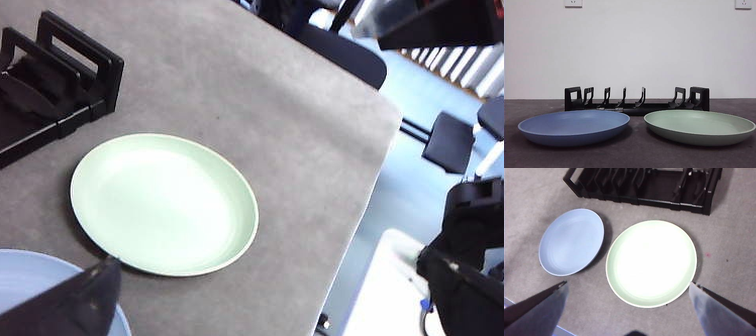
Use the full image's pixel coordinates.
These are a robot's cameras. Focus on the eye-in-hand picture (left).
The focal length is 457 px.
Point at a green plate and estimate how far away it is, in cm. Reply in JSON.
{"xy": [163, 203], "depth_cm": 51.6}
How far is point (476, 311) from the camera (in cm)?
10.7
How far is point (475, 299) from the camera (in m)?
0.107
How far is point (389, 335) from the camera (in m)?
0.514
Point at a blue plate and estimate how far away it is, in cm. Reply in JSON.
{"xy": [5, 288], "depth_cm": 38.1}
